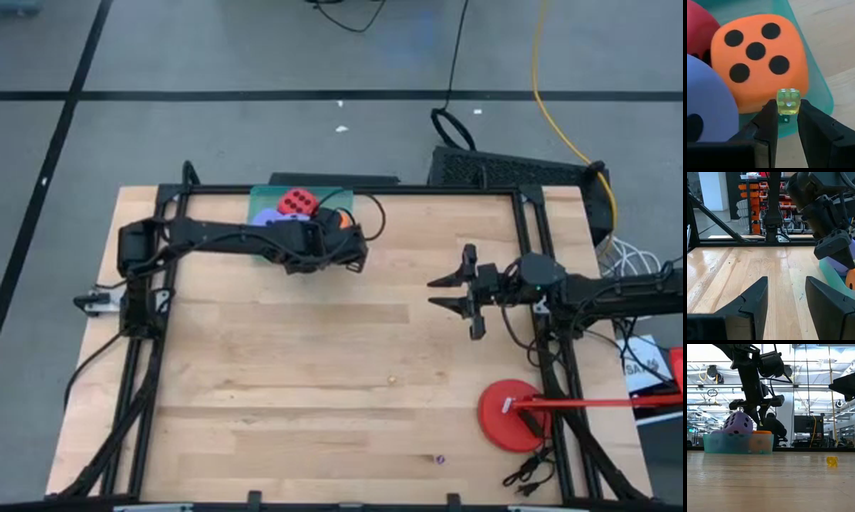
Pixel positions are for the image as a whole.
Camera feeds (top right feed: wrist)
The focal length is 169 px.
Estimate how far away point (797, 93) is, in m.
0.106
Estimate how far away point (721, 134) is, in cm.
10.7
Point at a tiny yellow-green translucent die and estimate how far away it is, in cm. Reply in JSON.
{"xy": [788, 100], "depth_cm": 10.4}
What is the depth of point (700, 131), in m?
0.091
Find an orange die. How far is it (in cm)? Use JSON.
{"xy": [759, 56], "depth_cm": 13.8}
